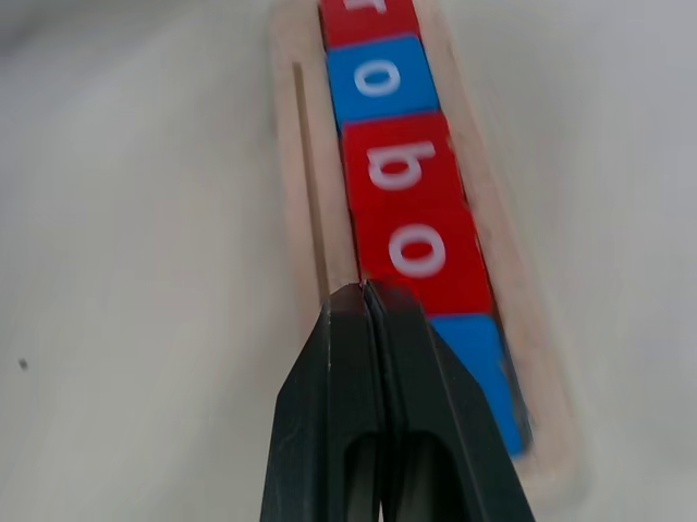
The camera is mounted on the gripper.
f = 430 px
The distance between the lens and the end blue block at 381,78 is 5.6 in.
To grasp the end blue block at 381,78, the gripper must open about 1.3 in.
